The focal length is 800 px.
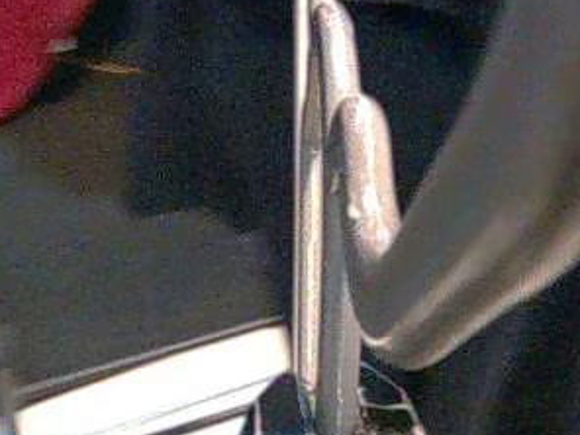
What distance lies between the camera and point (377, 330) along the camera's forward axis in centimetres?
6.7

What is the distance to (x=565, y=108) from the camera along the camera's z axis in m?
0.067

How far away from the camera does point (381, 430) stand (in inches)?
3.25

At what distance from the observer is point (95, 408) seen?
889 millimetres

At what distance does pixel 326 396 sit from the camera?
8.6cm

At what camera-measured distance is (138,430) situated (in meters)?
0.869

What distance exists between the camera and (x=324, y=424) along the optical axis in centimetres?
8.5

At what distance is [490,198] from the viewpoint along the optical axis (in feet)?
0.228
